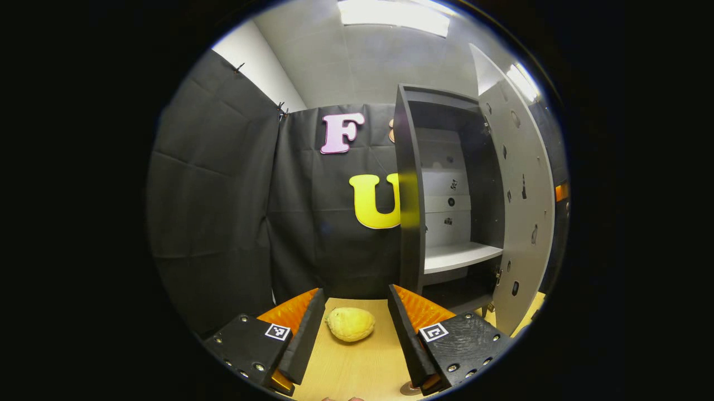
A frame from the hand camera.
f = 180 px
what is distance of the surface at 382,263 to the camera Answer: 0.908 metres.
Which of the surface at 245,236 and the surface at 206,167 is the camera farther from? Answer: The surface at 245,236.
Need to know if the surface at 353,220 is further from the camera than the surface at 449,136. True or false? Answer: True.
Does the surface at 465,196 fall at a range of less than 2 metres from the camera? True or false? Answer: True.
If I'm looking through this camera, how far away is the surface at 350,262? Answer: 0.916 metres.
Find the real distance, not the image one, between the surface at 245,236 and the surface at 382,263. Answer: 0.742 metres.
